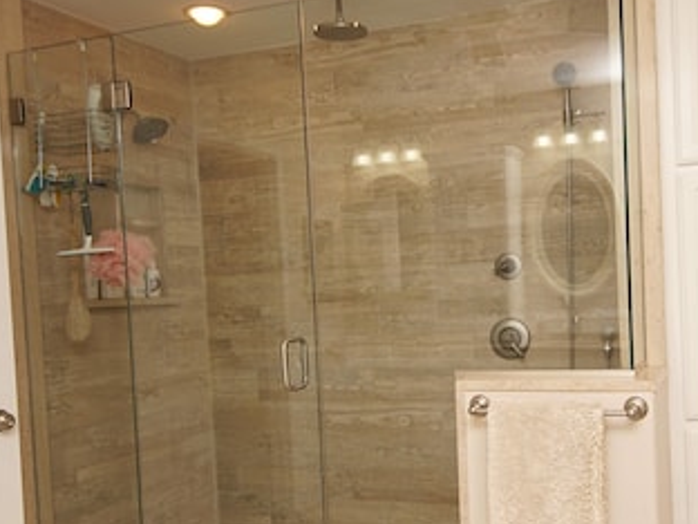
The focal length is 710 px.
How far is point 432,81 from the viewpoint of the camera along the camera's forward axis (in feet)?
8.85

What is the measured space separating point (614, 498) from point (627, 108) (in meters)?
1.17

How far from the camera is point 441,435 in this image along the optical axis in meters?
2.83

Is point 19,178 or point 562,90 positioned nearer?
point 562,90

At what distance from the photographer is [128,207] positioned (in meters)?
2.86

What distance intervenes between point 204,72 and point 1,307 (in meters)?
1.12

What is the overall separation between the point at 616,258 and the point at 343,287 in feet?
3.59

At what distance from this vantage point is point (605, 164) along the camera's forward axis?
88.6 inches

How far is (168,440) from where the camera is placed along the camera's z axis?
2972 mm

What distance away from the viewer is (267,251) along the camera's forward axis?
2.84 metres

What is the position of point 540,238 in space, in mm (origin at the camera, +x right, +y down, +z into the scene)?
(710, -86, 2552)

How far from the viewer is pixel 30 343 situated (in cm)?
288

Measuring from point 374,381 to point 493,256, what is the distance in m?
0.72

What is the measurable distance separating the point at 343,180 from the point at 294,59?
473mm

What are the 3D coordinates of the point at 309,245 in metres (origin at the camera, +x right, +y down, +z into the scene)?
(-0.14, -0.06, 2.78)

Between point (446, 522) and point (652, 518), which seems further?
point (446, 522)

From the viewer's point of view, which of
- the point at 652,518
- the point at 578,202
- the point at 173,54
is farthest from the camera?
the point at 173,54

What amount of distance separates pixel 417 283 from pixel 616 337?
2.94 feet

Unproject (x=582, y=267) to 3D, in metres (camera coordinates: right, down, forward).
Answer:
(0.82, 0.02, 2.39)

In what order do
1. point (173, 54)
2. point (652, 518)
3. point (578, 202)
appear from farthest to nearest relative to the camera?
point (173, 54) > point (578, 202) > point (652, 518)

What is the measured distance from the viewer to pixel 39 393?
2.88m

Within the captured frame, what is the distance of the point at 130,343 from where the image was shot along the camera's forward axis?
289 cm
